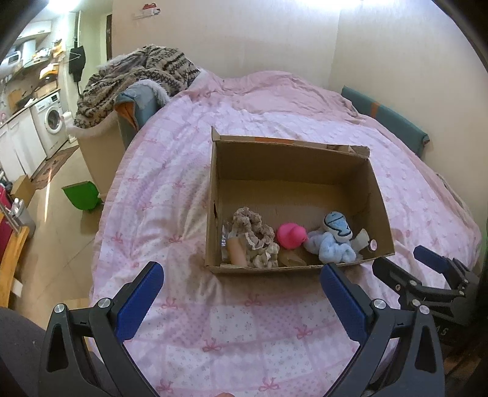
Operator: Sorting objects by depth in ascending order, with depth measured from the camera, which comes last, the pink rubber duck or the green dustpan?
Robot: The green dustpan.
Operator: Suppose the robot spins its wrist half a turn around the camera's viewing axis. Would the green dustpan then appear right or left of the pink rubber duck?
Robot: Right.
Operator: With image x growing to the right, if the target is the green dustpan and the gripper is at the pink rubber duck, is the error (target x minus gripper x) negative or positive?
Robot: Negative.
